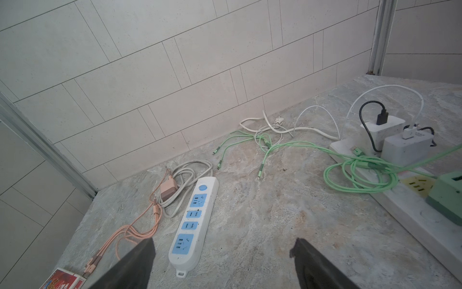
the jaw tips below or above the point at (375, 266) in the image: above
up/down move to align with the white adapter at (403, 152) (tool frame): 3 cm down
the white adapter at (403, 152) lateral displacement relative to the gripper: 28 cm to the right
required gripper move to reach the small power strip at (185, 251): 7 cm to the left, then 18 cm down, then 11 cm forward
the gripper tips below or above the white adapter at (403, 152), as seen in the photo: below
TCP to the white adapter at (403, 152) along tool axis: 16 cm
